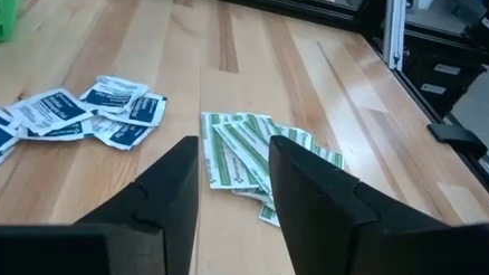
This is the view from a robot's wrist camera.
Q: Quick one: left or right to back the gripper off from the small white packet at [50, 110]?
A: right
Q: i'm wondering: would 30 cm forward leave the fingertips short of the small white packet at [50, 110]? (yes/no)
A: no
